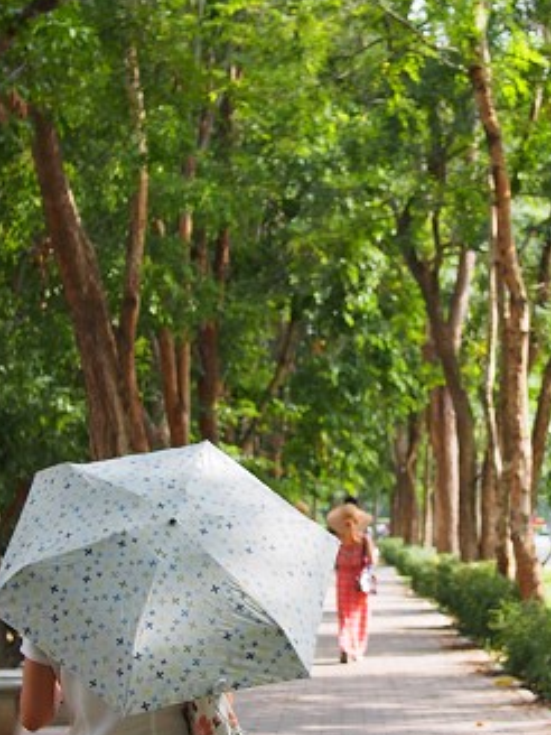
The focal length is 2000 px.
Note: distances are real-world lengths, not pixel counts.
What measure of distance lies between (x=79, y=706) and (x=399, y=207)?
20758 mm

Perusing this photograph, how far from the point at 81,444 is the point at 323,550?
23.8 meters

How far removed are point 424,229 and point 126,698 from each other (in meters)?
23.7

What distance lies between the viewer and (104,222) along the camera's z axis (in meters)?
22.2

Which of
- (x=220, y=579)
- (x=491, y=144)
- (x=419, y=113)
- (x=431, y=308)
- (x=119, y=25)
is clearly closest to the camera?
(x=220, y=579)

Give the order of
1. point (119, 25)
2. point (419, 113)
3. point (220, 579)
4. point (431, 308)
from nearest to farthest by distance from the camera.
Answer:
1. point (220, 579)
2. point (119, 25)
3. point (419, 113)
4. point (431, 308)

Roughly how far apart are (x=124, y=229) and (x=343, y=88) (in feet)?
11.1

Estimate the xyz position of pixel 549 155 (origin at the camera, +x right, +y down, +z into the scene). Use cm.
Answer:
(337, -260, 2455)

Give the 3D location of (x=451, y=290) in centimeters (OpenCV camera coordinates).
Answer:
(315, -138, 3583)

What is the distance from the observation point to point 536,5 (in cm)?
2144

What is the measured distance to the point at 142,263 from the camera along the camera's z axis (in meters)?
20.2

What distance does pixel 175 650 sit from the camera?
482 centimetres

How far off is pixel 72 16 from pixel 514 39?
8.06 metres

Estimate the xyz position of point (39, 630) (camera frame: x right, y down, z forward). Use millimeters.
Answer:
(-583, 650, 4967)

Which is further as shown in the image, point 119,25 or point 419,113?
point 419,113

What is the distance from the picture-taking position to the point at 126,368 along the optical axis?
18.7 meters

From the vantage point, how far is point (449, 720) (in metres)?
15.8

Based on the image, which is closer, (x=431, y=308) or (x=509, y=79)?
(x=509, y=79)

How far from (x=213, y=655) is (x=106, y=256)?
59.0 feet

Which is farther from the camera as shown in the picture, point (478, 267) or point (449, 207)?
point (478, 267)

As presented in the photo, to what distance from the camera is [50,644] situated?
4976 mm

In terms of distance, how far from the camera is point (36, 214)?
2159 centimetres

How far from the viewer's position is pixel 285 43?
820 inches
